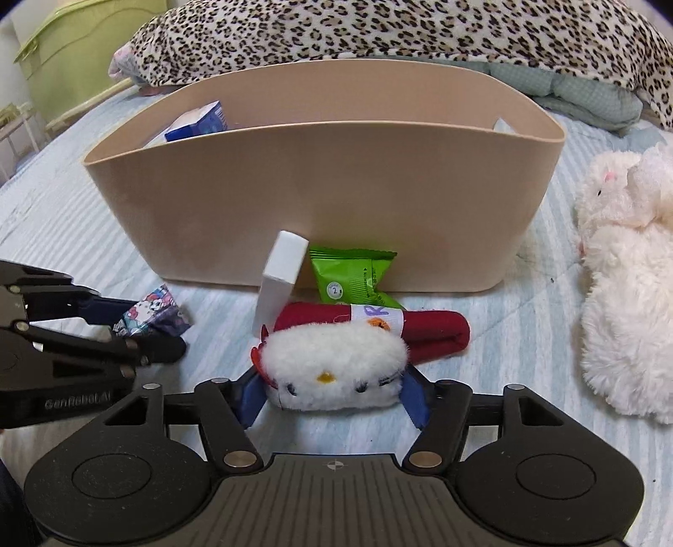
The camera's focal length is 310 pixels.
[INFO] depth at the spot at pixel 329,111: 27 centimeters
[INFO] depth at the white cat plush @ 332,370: 13 centimeters
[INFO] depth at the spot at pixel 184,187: 14 centimeters
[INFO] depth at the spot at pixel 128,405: 7 centimeters
